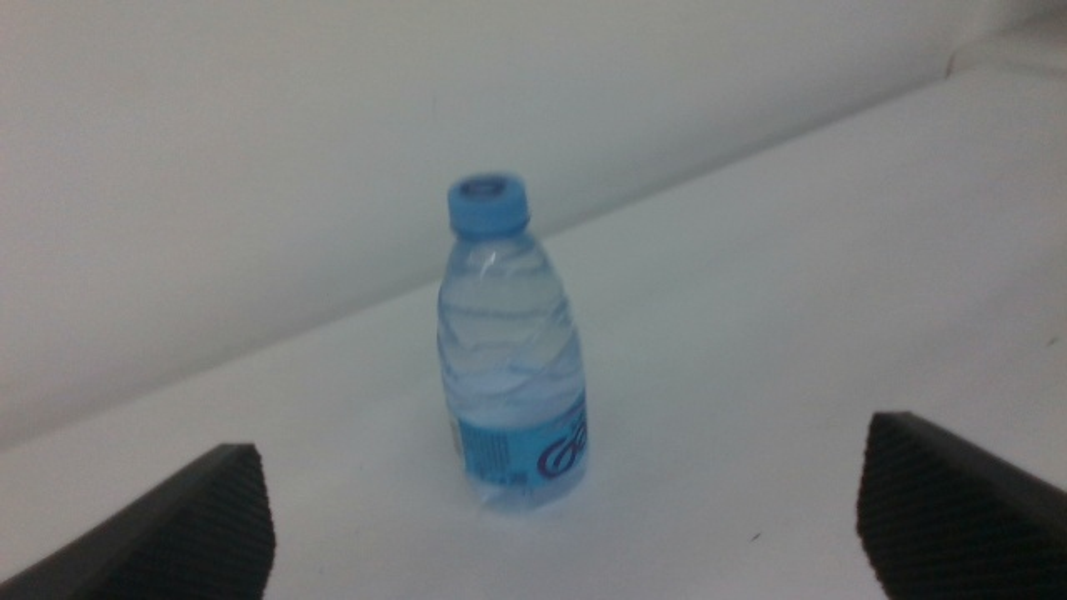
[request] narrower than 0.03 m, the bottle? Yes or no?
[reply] No.
